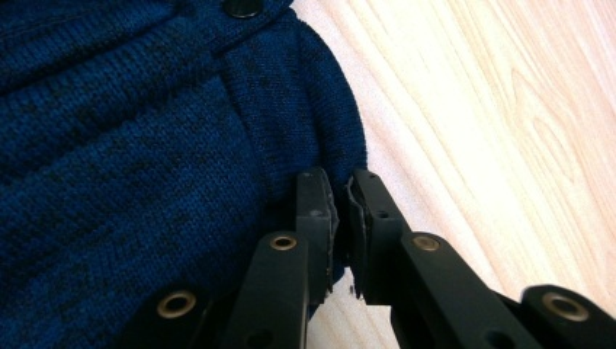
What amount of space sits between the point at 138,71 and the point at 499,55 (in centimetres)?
15.9

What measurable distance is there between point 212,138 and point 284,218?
0.032 m

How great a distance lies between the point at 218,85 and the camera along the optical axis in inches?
3.46

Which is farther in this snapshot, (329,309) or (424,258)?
(329,309)

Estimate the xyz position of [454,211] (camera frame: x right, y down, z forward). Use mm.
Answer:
(64, 16, 137)

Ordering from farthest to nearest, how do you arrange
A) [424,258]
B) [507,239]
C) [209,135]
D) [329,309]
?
1. [507,239]
2. [329,309]
3. [209,135]
4. [424,258]

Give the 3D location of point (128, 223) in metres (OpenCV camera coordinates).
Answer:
(-0.045, 0.012, 0.079)

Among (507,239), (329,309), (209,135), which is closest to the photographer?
(209,135)

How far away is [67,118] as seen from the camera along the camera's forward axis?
0.071m

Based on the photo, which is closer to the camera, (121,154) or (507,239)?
(121,154)

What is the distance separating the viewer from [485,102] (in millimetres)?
148

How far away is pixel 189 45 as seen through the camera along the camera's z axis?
0.094m

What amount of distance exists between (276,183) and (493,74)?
12.5 cm

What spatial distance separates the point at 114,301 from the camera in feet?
0.250

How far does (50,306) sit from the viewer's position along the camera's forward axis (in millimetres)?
73

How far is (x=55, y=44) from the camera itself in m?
0.071

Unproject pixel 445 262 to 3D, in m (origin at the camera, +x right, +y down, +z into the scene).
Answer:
(0.028, 0.018, 0.063)

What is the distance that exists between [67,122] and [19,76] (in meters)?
0.013

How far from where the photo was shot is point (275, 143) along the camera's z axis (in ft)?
0.311

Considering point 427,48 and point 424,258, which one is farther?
point 427,48

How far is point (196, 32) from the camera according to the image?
0.308 feet

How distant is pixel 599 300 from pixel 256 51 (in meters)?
0.192
